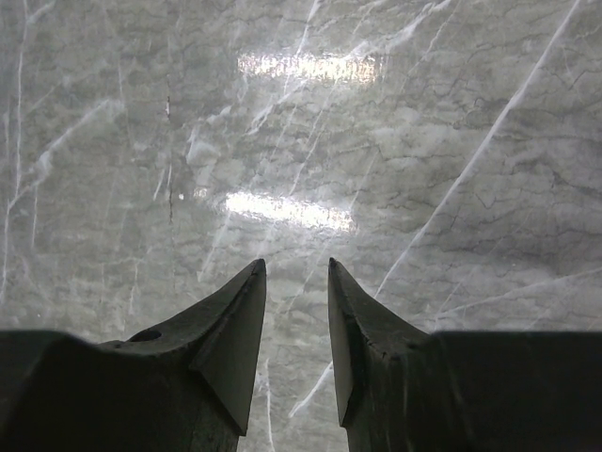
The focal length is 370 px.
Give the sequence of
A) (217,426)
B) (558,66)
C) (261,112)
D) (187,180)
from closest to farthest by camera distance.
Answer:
(217,426), (558,66), (261,112), (187,180)

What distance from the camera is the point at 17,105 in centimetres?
26.8

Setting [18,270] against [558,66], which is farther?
[18,270]

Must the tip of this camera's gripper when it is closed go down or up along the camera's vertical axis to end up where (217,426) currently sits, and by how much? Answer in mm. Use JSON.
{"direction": "down", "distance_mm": 25}

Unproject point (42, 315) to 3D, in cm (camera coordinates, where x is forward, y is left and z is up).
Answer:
(33.0, 24.0, -8.3)

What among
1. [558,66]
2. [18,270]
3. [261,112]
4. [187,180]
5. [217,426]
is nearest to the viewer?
[217,426]

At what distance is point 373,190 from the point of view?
7.94 inches

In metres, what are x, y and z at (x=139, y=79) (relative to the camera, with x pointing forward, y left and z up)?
(0.229, 0.106, 0.090)

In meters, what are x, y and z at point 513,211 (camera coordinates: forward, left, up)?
(0.182, -0.101, 0.006)

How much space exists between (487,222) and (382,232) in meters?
0.054

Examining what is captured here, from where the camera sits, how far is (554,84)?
0.162m

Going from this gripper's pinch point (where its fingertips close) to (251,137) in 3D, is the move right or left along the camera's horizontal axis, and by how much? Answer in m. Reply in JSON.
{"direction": "left", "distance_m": 0.028}

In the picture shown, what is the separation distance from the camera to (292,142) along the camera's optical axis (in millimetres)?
209

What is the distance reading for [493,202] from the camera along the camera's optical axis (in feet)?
0.603

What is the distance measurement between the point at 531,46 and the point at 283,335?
211mm

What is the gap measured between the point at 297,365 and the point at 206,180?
0.138m

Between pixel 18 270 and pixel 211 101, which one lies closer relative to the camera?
pixel 211 101

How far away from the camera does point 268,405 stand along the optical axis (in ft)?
0.890

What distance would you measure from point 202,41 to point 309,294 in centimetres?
16.2

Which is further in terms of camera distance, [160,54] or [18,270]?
[18,270]

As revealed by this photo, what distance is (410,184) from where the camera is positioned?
19.4 cm

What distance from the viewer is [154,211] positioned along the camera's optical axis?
0.834ft

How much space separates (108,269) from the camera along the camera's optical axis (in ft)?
0.936

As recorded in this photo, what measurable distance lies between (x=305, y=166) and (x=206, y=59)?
3.30 inches

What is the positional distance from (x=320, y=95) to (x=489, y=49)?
83 millimetres

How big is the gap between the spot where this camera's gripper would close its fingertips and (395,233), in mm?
78

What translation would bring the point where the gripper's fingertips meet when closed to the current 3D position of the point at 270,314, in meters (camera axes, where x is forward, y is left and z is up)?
(0.098, 0.020, -0.042)
